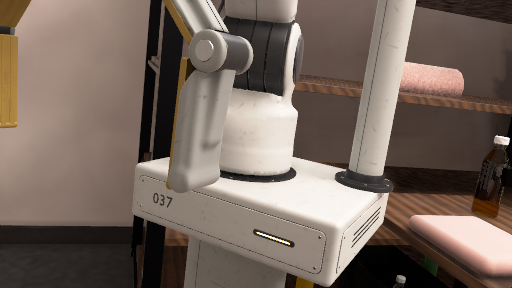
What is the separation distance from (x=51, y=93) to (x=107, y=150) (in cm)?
37.8

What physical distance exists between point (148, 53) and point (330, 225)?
1.67 m

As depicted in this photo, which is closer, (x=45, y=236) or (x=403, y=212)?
(x=403, y=212)

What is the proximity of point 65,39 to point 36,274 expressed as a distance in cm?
108.0

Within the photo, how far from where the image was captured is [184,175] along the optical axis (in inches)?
7.20

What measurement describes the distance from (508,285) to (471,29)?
231.6 cm

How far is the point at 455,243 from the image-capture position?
0.77m

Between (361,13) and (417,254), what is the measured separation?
4.661ft

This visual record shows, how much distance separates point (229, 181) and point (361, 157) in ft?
0.67

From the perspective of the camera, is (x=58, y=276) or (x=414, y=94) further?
(x=58, y=276)

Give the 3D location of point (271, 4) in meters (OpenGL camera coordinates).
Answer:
(0.021, 0.188, -0.576)

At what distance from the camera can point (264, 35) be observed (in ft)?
1.92

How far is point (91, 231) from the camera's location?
7.308 feet

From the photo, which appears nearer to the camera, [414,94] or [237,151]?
[237,151]

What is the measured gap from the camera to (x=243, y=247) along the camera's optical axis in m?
0.54

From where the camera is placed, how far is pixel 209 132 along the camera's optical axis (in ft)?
0.60

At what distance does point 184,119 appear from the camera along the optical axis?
0.591 ft

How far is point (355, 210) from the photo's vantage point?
536 millimetres

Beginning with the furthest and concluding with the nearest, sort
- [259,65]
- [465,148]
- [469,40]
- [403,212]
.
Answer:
[465,148] → [469,40] → [403,212] → [259,65]

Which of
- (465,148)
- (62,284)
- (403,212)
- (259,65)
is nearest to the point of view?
(259,65)

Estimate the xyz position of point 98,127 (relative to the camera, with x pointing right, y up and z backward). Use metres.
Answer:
(-0.790, 0.083, -2.147)

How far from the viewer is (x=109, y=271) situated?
199.8cm

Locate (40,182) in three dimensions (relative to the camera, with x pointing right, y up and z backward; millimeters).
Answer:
(-1071, -191, -2129)
